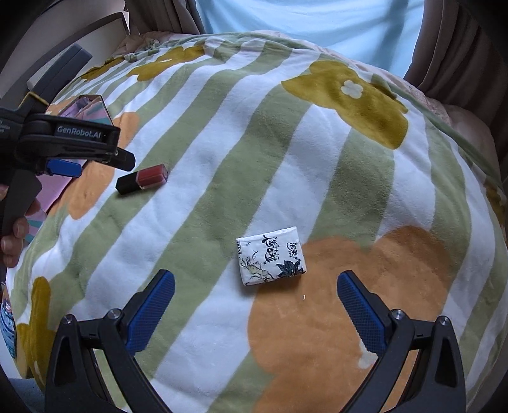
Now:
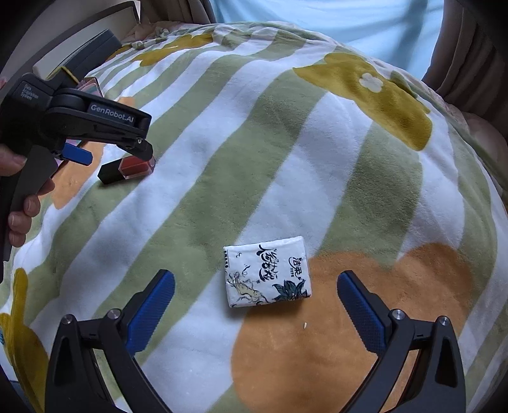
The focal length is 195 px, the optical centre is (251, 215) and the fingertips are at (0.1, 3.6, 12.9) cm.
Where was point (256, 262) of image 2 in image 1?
[262, 248]
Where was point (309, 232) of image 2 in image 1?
[301, 223]
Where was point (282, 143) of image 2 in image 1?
[275, 153]
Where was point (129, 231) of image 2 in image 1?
[152, 233]
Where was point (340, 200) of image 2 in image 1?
[324, 197]
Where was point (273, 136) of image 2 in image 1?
[268, 147]
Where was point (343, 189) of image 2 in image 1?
[326, 188]
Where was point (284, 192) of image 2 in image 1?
[279, 194]
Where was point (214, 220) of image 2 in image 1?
[224, 219]
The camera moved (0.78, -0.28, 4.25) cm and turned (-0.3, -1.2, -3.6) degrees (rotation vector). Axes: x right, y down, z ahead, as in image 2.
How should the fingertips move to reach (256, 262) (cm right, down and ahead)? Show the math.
In image 1: (262, 248)
Lens distortion: small
Without the rotation = (262, 248) rotated by (0.3, 1.2, 3.6) degrees = (264, 248)
Parallax in y = 248 - 262 = -14 px
Pixels from centre = 248 - 215 = 33 px
Depth = (focal length * move down - pixels from centre * move ahead) / parallax = (195 * (-0.28) - 33 * 4.25) / (-14) = (-54.6 - 140.25) / (-14) = -194.85 / (-14) = 13.9 cm
Right of the camera = (x - centre x) * depth / focal length = (256 - 251) * 13.9 / 195 = 0.4 cm
Down from the camera = (y - centre y) * depth / focal length = (262 - 215) * 13.9 / 195 = 3.4 cm
Offset = (right, down, depth) - fingertips = (0.4, 3.4, 13.9) - (0.1, 3.6, 12.9) = (0.3, -0.2, 1.0) cm
Between the fingers? maybe
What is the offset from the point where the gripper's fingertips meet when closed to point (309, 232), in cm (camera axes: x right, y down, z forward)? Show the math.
In image 1: (301, 223)
Lens distortion: small
Without the rotation = (301, 223) rotated by (0.3, 1.2, 3.6) degrees = (305, 225)
Parallax in y = 225 - 232 = -7 px, too small to triangulate
Depth by eye ≈ 14.9 cm
Right of the camera = (x - centre x) * depth / focal length = (309 - 251) * 14.9 / 195 = 4.4 cm
Down from the camera = (y - centre y) * depth / focal length = (232 - 215) * 14.9 / 195 = 1.3 cm
Offset = (right, down, depth) - fingertips = (4.4, 1.3, 14.9) - (0.1, 3.6, 12.9) = (4.3, -2.3, 2.0) cm
Between the fingers? no
